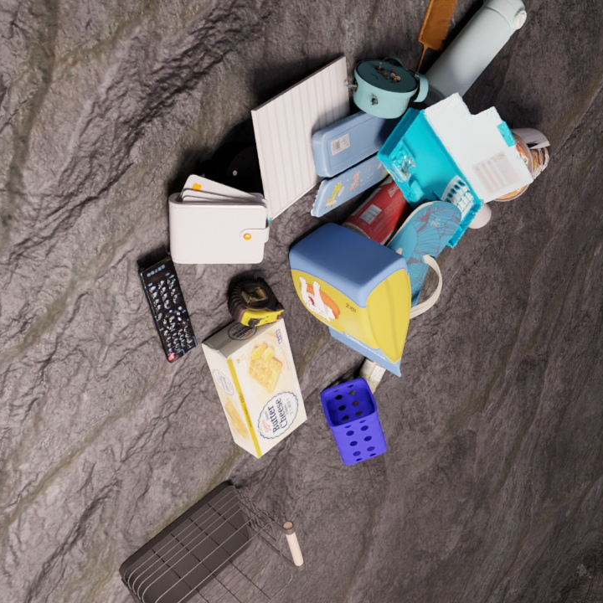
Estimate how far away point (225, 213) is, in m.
0.903
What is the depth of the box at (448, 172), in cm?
114.0
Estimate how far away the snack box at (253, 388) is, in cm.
111.3
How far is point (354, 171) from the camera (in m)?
1.064
